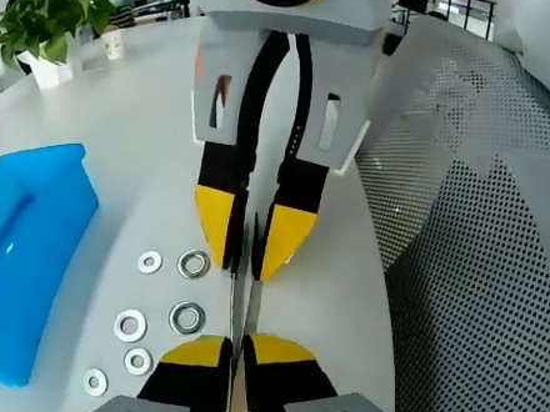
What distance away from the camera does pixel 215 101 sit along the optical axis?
0.379 ft

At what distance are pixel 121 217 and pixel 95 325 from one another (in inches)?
3.22

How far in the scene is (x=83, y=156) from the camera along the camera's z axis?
0.469 feet

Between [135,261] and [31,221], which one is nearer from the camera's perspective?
[31,221]

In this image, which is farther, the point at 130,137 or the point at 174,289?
the point at 130,137

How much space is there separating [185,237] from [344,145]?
4.33 inches

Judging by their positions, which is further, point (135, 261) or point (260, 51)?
point (135, 261)

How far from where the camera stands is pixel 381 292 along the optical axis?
14.2cm

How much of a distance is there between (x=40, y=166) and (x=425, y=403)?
12.41 inches

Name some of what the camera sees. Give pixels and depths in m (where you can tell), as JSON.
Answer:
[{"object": "mesh chair", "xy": [493, 290]}, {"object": "potted plant", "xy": [50, 16]}, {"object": "tweezers", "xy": [238, 297], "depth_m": 0.135}]

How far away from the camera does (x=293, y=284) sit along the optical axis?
14.4cm

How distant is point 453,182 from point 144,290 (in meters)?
0.216

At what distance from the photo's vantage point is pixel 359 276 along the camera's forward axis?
0.489 ft

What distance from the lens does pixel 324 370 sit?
0.111 metres

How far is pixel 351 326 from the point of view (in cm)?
12.8

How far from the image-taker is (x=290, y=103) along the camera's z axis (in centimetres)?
30.7

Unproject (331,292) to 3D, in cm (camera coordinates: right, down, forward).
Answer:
(3.3, 4.8, 14.1)

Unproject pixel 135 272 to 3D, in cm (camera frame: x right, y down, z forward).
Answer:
(-8.2, 4.0, 13.8)
